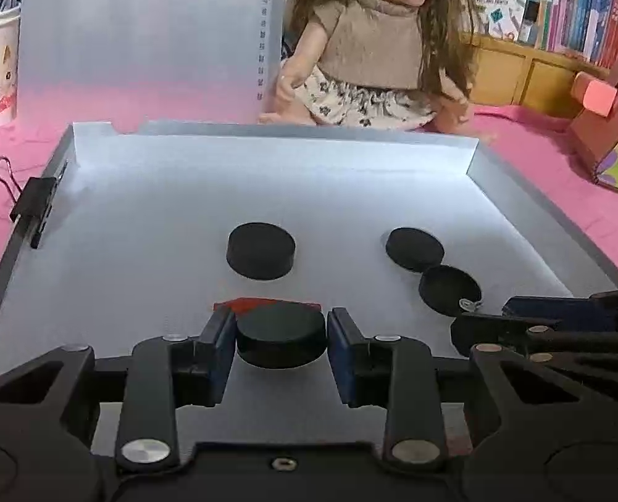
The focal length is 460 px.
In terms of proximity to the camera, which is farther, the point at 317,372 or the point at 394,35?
the point at 394,35

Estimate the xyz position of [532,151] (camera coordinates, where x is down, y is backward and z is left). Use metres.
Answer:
(-0.100, -0.441, -0.239)

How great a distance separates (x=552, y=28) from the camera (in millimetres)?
496

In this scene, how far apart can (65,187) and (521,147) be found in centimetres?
42.6

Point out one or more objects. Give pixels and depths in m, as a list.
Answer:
- black round cap (281, 333): 0.138 m
- white box tray (521, 182): 0.294 m

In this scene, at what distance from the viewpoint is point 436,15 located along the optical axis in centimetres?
36.2

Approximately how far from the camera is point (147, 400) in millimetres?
74

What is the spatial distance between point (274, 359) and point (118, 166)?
7.66 inches

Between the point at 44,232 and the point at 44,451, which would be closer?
the point at 44,451

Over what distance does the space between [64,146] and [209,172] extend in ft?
0.306

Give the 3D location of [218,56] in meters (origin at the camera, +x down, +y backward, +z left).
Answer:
(-0.156, -0.343, 0.072)

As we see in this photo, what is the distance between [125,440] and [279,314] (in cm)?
8.6

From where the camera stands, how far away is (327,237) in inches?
10.05

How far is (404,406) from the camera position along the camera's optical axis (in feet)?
0.249

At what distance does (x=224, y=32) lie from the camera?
0.337 metres

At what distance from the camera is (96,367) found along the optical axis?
3.51 inches

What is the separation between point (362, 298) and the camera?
0.221 metres

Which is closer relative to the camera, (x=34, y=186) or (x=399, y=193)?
(x=34, y=186)
